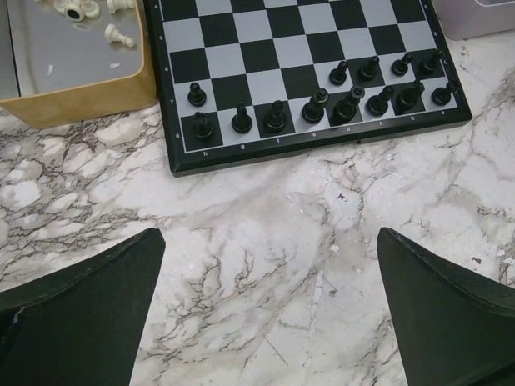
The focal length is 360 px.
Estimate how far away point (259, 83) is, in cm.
32.3
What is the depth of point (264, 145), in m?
0.310
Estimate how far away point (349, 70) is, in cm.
33.6
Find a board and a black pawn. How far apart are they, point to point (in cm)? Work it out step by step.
Board: pixel (255, 40), depth ≈ 33.2 cm
Black pawn: pixel (377, 104), depth ≈ 32.0 cm
Difference across the image ≈ 12.6 cm
Depth difference = 33.2 - 32.0 = 1.2 cm
Distance = √(difference across the image² + depth difference²) = √(12.6² + 1.2²) = 12.7 cm
